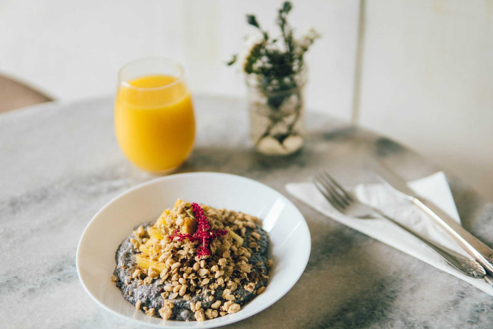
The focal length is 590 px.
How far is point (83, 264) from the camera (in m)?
0.480
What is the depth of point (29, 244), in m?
0.558
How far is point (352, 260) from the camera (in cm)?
52.9
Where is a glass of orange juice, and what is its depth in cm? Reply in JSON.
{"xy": [154, 114], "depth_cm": 60.1}
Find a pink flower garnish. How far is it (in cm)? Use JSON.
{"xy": [200, 232], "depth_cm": 48.0}
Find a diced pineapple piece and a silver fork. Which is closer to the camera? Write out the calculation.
Diced pineapple piece: at (149, 263), depth ~ 48.9 cm
Silver fork: at (371, 212), depth ~ 56.6 cm
Depths: 48.9 < 56.6
Closer: diced pineapple piece
